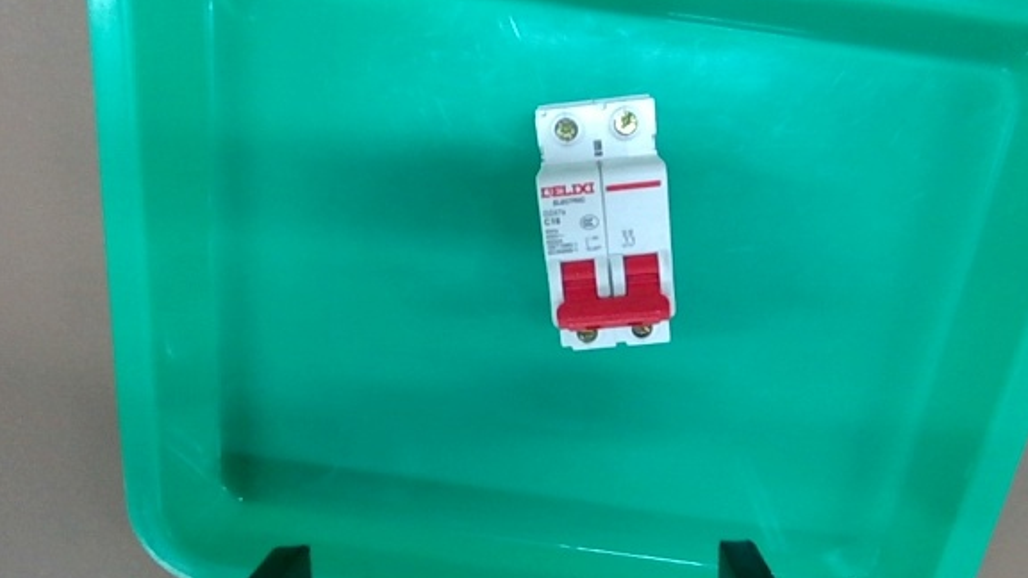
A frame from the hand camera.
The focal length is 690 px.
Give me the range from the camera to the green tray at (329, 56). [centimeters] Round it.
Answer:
24
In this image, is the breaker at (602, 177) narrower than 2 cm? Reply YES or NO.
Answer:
NO
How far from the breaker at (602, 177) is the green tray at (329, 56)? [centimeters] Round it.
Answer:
12
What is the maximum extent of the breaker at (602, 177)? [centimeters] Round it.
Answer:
8
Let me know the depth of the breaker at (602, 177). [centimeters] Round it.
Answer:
19
